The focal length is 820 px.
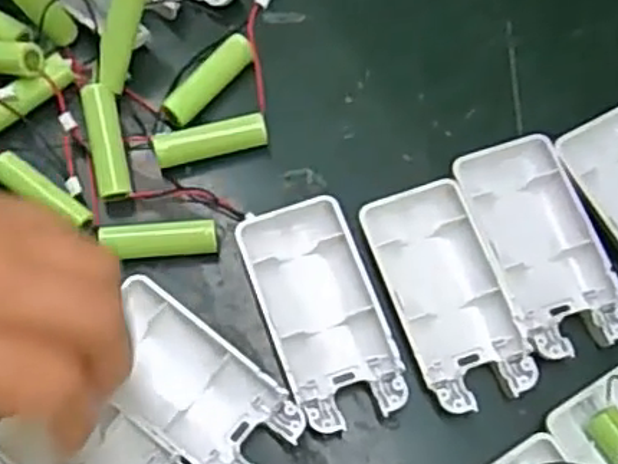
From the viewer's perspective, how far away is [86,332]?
0.847 ft

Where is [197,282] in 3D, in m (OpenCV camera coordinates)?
(-0.048, 0.022, 0.350)

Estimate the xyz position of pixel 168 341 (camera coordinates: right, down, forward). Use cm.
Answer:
(-5.8, 4.5, 33.3)

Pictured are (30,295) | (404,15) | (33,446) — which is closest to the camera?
(30,295)

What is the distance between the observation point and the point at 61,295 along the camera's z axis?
0.260 metres

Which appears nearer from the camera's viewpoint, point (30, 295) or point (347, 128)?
point (30, 295)

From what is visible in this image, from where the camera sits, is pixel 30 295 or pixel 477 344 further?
pixel 477 344

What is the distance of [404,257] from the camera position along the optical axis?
13.85 inches

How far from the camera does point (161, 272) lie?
0.353 m

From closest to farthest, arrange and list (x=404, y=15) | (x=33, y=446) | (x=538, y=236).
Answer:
(x=33, y=446) → (x=538, y=236) → (x=404, y=15)

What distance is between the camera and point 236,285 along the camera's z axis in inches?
13.82

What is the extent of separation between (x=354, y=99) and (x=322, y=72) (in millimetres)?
21

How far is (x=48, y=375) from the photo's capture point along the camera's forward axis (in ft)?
0.812

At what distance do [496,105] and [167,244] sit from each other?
0.163 m

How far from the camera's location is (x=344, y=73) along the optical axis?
0.389 meters

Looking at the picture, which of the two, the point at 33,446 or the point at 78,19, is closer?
the point at 33,446

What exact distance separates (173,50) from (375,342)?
0.170 metres

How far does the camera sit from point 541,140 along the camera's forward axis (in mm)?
362

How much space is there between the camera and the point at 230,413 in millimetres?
324

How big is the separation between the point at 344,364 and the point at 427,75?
14.6 centimetres

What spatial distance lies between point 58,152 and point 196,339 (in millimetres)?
108

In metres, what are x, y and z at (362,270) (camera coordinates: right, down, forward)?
(0.022, 0.017, 0.341)

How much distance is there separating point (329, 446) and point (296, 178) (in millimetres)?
119
